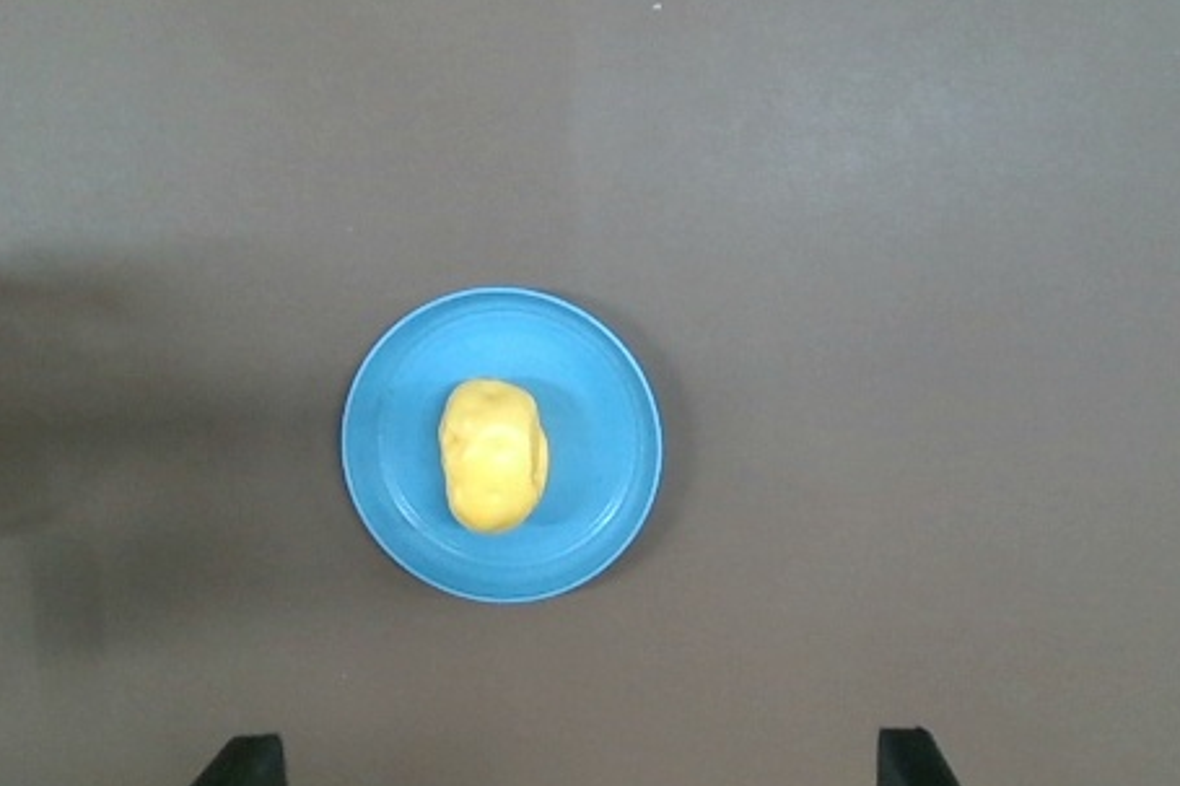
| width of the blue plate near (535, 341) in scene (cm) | 19.9 |
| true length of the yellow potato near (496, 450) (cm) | 9.2 |
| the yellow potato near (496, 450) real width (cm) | 6.2 |
